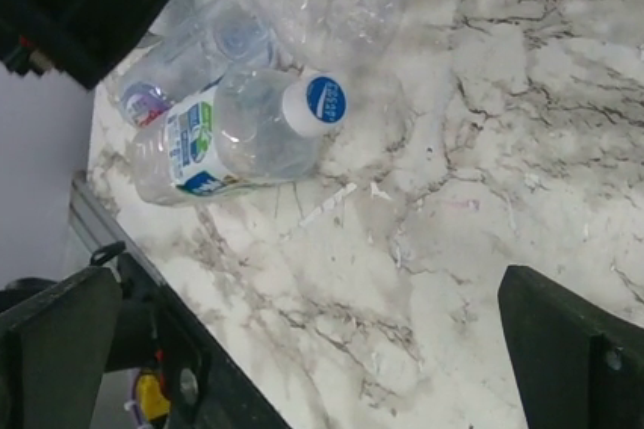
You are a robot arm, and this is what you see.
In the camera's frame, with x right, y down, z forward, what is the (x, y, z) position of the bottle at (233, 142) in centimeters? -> (-5.5, -2.9, 35.7)
